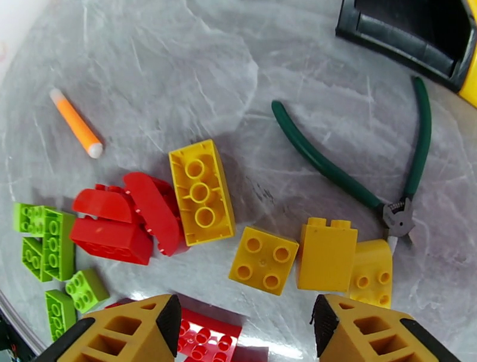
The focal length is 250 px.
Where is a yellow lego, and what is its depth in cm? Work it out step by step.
Pixel: (201, 189)
Endpoints: (192, 145), (212, 240)
Span in pixels = √((212 - 192)² + (240 - 145)²) = 97 px
Physical span ≈ 6.4 cm
Depth = focal length · physical span / span in pixels = 250 · 6.4 / 97 = 16.5 cm
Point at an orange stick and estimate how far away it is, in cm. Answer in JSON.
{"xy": [90, 142], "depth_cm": 19.0}
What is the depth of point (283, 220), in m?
0.172
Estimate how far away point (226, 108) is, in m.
0.189
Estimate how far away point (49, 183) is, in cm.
21.0
